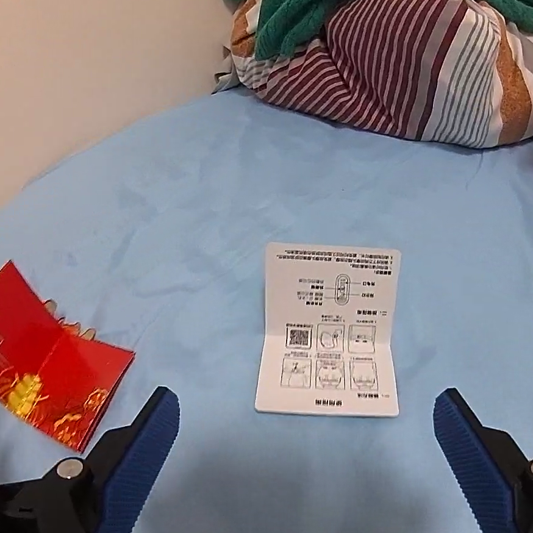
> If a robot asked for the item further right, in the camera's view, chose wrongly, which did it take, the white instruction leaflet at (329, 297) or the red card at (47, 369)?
the red card
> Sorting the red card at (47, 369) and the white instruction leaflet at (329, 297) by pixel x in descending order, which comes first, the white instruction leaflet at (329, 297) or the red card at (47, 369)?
the white instruction leaflet
